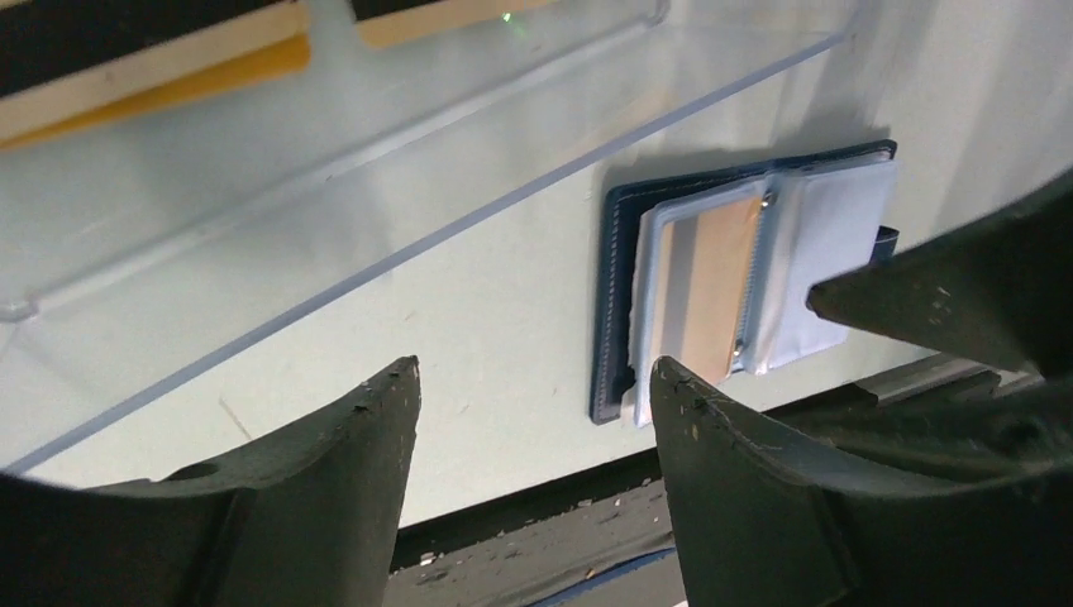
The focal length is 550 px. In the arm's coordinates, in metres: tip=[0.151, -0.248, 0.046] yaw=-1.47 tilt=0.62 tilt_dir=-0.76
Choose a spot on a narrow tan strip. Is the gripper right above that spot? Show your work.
Narrow tan strip: at (76, 94)
Where the gripper would land: (477, 312)
Error right in the image ≈ -0.084 m
Error up in the image ≈ 0.073 m
Image right, in the arm's axes = (cos(yaw), sin(yaw)) = (cos(-1.47), sin(-1.47)) = (0.101, -0.995)
Image up, in the arm's axes = (-sin(yaw), cos(yaw)) = (0.995, 0.101)
Move = error right * image right + error up * image up = -0.084 * (0.101, -0.995) + 0.073 * (0.995, 0.101) = (0.064, 0.091) m
New position = tip + move = (0.151, -0.248) + (0.064, 0.091) = (0.215, -0.157) m
Length of the move = sqrt(0.064^2 + 0.091^2) = 0.111 m
Lined up (within 0.02 m)? 0.111 >= 0.02, so no
